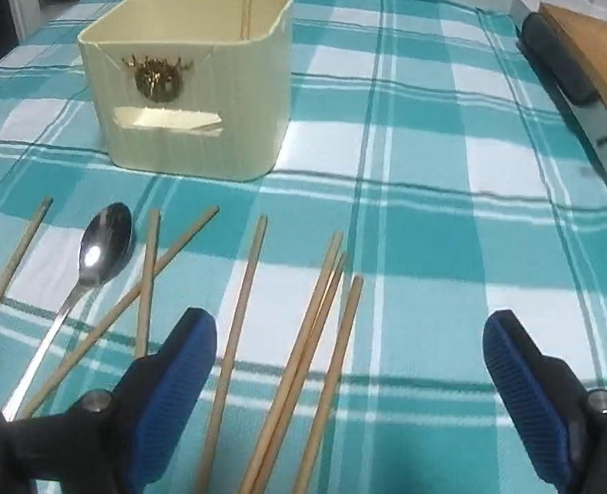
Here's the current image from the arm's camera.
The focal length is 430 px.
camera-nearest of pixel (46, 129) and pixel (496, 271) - Pixel (496, 271).
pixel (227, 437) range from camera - 21.8 cm.
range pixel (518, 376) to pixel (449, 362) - 16.7 cm.
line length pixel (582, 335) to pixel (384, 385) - 14.6 cm.
